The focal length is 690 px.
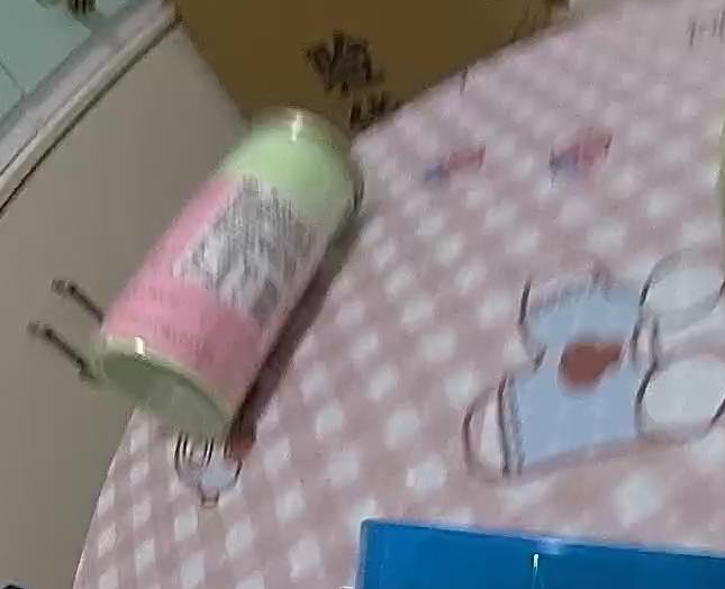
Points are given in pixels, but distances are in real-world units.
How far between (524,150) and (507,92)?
0.068 meters

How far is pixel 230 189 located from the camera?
286 millimetres

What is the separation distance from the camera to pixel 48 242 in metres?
0.831

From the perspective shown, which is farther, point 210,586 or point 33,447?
point 33,447

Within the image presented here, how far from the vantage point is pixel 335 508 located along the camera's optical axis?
8.69 inches

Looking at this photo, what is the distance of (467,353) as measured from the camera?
23.7 cm

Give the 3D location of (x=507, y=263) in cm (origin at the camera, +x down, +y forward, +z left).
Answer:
(-1.2, 26.0, -5.4)

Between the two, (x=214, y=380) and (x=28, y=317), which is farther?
(x=28, y=317)

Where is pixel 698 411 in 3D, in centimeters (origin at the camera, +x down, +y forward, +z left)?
(3.1, 17.2, -9.1)

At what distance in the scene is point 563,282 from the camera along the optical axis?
0.775ft

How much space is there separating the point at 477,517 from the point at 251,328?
0.120m

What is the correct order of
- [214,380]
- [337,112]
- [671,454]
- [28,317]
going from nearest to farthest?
1. [671,454]
2. [214,380]
3. [28,317]
4. [337,112]

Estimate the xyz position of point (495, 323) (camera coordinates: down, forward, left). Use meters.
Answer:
(0.010, 0.240, -0.046)

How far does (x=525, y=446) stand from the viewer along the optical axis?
196 mm

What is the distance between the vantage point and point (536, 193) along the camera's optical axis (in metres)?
0.281

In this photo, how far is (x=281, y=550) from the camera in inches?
8.70

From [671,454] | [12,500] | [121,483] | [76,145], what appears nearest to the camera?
[671,454]

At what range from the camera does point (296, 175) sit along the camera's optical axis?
294 millimetres

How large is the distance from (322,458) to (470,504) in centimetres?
6.6

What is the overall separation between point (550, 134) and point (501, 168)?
2.9 cm

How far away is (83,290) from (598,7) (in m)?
0.990

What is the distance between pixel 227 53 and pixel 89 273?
0.418 m

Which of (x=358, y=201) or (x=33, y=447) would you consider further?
(x=33, y=447)
